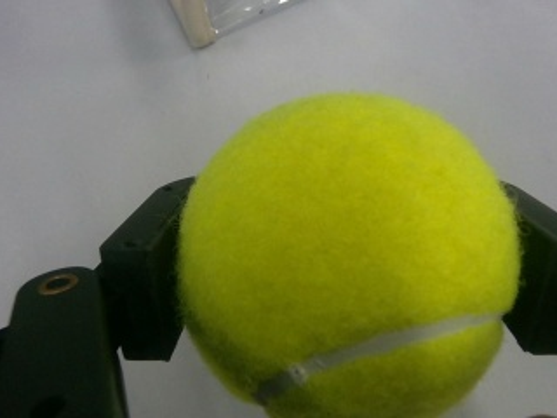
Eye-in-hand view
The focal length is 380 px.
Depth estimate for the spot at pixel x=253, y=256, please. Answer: Roughly 61 millimeters.
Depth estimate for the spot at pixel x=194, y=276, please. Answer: Roughly 69 millimeters.
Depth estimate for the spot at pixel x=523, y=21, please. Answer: Roughly 160 millimeters.
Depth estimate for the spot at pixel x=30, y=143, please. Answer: Roughly 175 millimeters.
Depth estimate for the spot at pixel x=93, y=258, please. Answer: Roughly 156 millimeters.
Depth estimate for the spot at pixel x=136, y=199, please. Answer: Roughly 161 millimeters.
